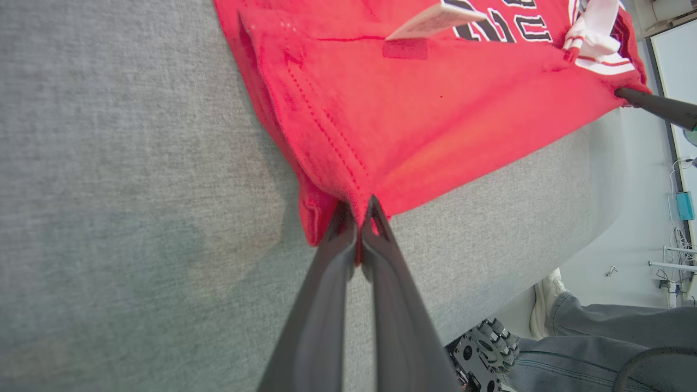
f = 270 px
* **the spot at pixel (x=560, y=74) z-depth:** 24.4 cm
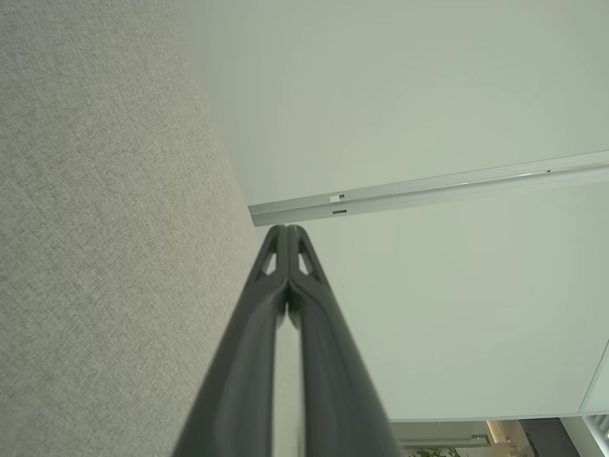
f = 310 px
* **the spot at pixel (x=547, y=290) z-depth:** 87.0 cm
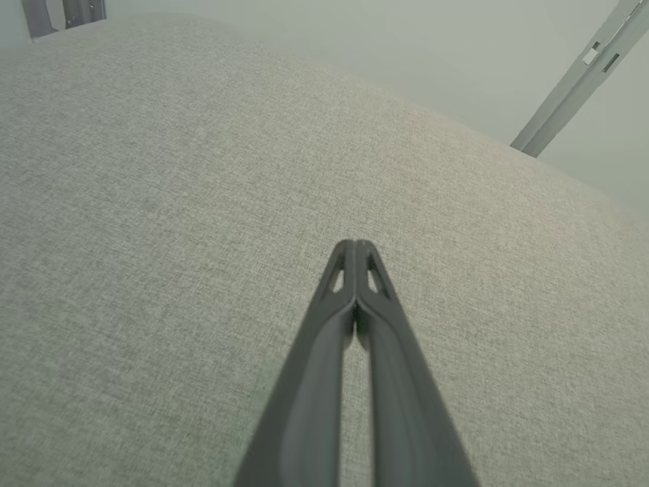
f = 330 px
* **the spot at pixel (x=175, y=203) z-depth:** 18.7 cm
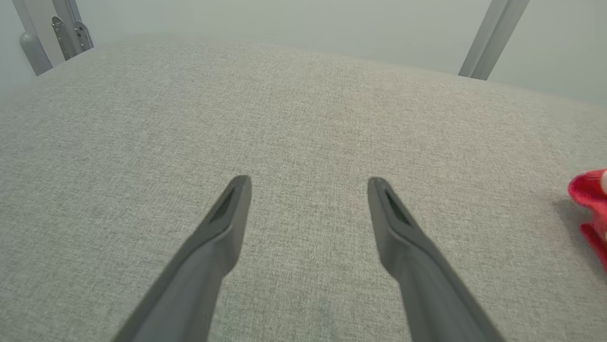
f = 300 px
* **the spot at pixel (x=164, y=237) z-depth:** 16.9 cm
